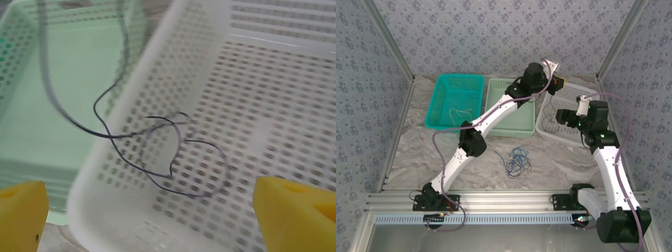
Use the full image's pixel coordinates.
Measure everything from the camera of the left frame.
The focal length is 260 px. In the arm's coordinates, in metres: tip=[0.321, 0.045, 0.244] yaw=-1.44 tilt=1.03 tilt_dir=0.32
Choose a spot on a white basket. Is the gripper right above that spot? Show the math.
White basket: at (306, 13)
Going straight down, the gripper lands at: (212, 232)
Gap right in the image: about 0.149 m
Gap up in the image: about 0.223 m
Image right, in the arm's axes = (cos(yaw), sin(yaw)) = (cos(-1.44), sin(-1.44)) = (0.130, -0.991)
Image up, in the arm's axes = (-sin(yaw), cos(yaw)) = (0.991, 0.130)
Move = gap right * image right + gap up * image up = 0.149 * (0.130, -0.991) + 0.223 * (0.991, 0.130) = (0.240, -0.119) m
Goal = tip + move = (0.321, 0.045) + (0.240, -0.119) = (0.561, -0.074) m
Distance to move = sqrt(0.240^2 + (-0.119)^2) = 0.268 m
Lined up (within 0.02 m)? 0.268 >= 0.02, so no
